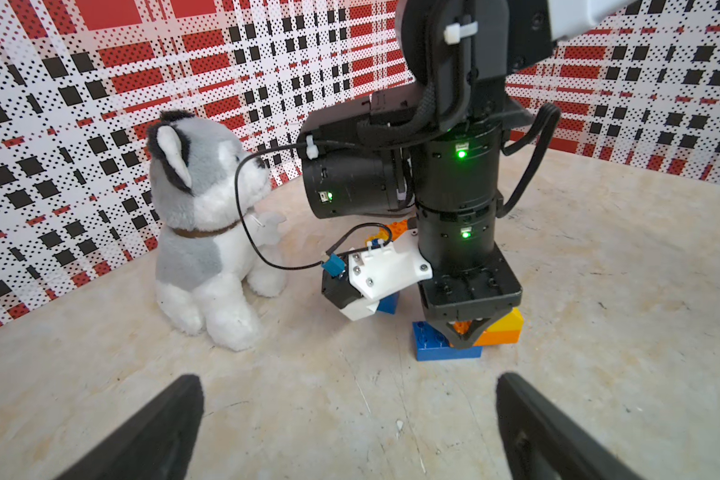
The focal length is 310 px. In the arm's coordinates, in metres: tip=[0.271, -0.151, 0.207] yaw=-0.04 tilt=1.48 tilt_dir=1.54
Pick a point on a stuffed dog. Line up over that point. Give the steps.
Stuffed dog: pixel (206, 258)
Going straight down, the gripper lands: below the picture
Error right in the picture ≈ -0.157 m
Error up in the picture ≈ 0.195 m
Picture right, in the arm's axes = (cos(yaw), sin(yaw)) = (cos(-0.04), sin(-0.04)) = (0.999, -0.040)
Picture up, in the arm's axes = (-sin(yaw), cos(yaw)) = (0.040, 0.999)
Move = error right × picture right + error up × picture up = -0.157 × (0.999, -0.040) + 0.195 × (0.040, 0.999) = (-0.149, 0.201) m
New position = tip + move = (0.271, -0.151) + (-0.149, 0.201) = (0.122, 0.050) m
Length of the move = √((-0.149)² + 0.201²) = 0.250 m
Lined up before the move (within 0.02 m)? 0.250 ≥ 0.02, so no
